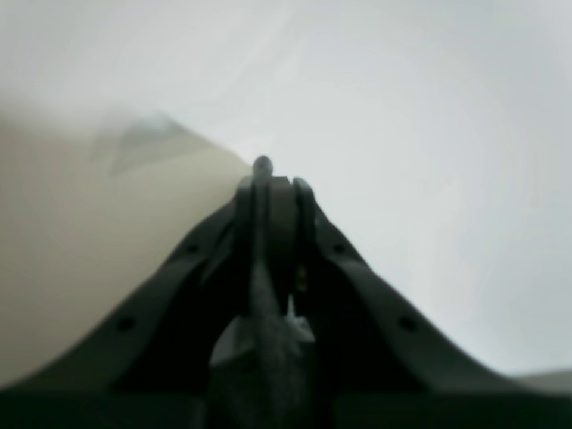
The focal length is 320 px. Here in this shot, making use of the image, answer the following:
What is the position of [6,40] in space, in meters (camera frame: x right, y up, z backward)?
(-0.092, 0.058, -0.102)

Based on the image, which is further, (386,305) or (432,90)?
(432,90)

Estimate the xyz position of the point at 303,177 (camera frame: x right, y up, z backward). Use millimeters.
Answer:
(7, 14, -126)

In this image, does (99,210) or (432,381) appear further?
(99,210)

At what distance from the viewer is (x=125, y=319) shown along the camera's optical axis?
0.203 ft

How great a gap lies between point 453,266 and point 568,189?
3.09 inches

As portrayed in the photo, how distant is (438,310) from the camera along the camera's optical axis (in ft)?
0.448

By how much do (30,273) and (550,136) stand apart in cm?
22.8

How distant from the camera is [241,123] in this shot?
121mm

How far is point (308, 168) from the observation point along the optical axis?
127 millimetres

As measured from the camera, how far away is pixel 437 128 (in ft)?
0.477

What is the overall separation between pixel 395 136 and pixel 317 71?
0.042 metres

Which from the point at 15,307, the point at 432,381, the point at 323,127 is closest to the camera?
the point at 432,381

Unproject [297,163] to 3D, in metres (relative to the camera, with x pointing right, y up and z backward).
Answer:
(0.004, 0.020, -0.126)

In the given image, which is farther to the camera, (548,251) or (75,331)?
(548,251)

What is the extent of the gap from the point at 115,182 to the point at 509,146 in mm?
170

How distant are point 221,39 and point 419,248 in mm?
114

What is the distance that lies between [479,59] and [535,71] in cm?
3.4

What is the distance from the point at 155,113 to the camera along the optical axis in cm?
11.3

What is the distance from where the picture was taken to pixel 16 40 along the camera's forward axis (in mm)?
103

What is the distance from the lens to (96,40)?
0.359 ft

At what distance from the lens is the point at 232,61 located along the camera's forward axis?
122 millimetres

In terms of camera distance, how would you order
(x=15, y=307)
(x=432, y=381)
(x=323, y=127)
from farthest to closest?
1. (x=323, y=127)
2. (x=15, y=307)
3. (x=432, y=381)
